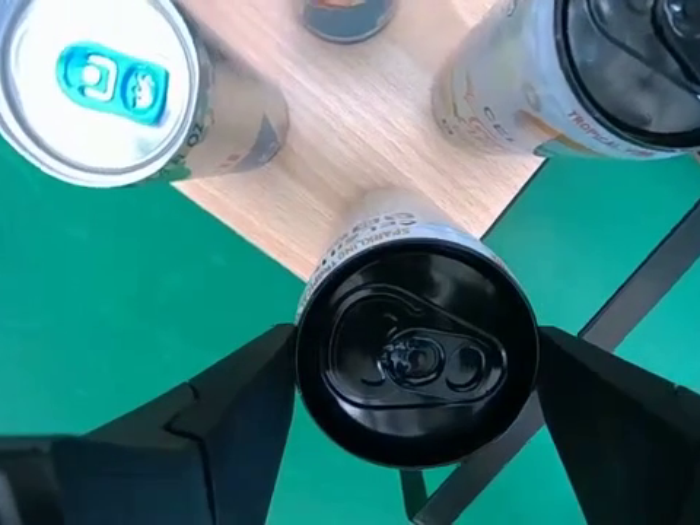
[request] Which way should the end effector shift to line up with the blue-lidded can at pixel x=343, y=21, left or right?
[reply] left
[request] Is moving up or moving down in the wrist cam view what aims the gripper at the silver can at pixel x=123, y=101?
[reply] Up, toward the silver can at pixel x=123, y=101.
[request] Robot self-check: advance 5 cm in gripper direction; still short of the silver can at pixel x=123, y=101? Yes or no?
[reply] No.
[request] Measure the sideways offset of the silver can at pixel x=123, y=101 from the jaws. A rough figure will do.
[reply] Should be 7 cm to the left.
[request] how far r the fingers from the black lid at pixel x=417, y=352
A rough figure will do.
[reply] About 1 cm.
